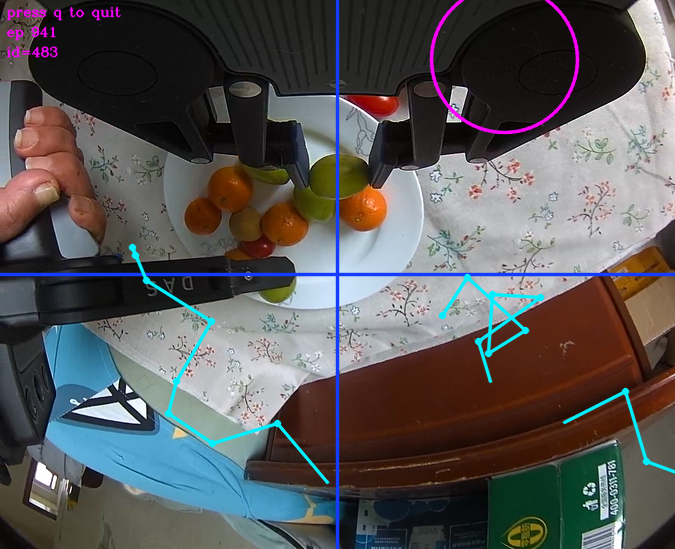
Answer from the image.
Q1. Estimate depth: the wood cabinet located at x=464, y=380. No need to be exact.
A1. 27cm.

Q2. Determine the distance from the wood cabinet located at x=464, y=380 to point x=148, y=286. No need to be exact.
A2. 28cm.

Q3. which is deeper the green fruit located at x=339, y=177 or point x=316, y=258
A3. Point x=316, y=258.

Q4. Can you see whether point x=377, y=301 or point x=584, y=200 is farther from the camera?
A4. Point x=377, y=301.

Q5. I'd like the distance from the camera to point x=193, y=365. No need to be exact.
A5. 33cm.

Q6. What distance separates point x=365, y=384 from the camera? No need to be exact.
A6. 35cm.

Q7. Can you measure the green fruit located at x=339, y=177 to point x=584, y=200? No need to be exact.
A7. 21cm.

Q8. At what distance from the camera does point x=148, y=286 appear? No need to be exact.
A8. 10cm.

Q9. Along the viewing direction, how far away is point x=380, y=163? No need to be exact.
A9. 12cm.

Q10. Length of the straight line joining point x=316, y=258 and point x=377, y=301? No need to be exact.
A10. 8cm.

